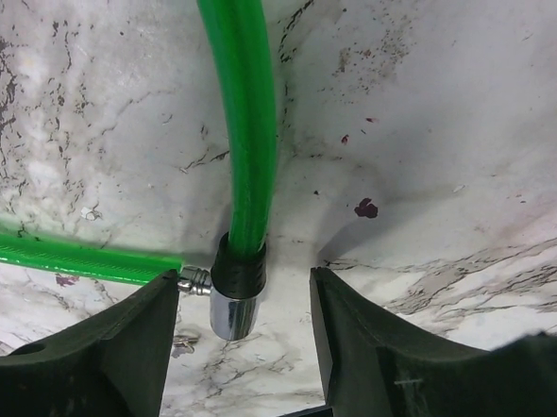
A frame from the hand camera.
(1) is it lined up with the green hose near <121, 266> within 2.9 centimeters or not
Answer yes or no.
Solution: No
(2) Robot, how far forward along the gripper's axis is the green hose near <121, 266> from your fingertips? (Unit: cm) Leave out the unit.
Solution: 0.9
